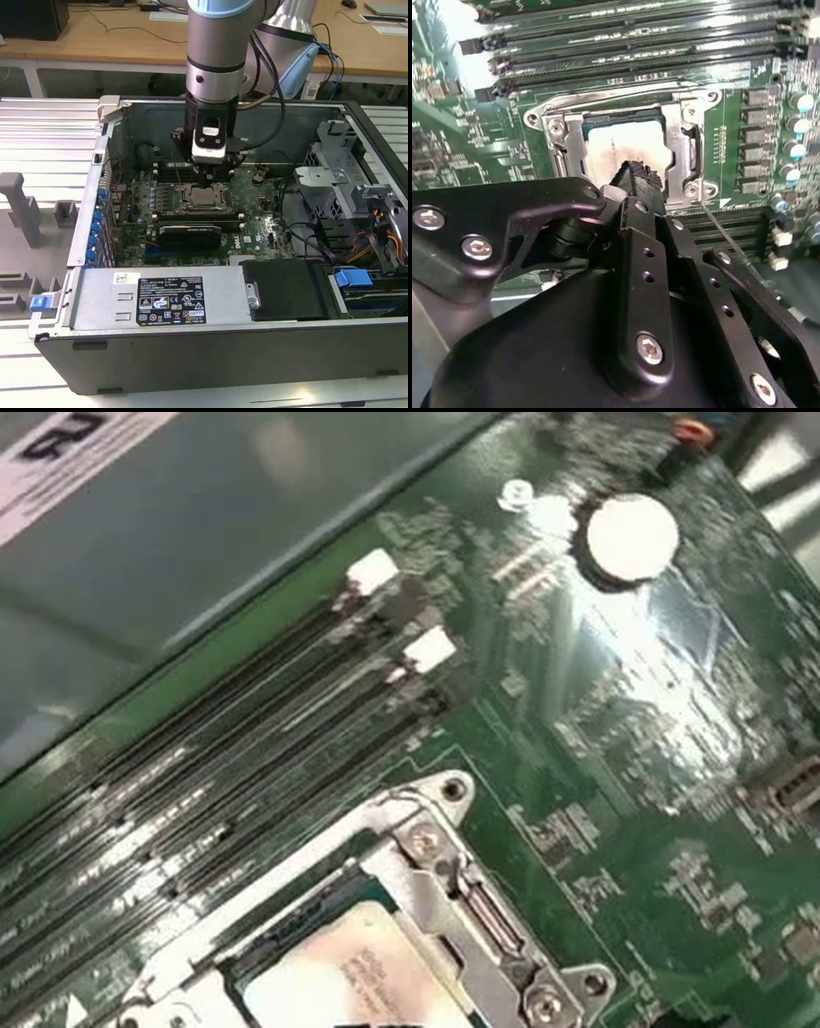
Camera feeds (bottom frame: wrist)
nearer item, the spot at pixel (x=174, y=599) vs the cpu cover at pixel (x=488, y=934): The spot at pixel (x=174, y=599).
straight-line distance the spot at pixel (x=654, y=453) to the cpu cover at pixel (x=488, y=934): 0.118 metres.
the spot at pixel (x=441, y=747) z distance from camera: 0.198 metres.
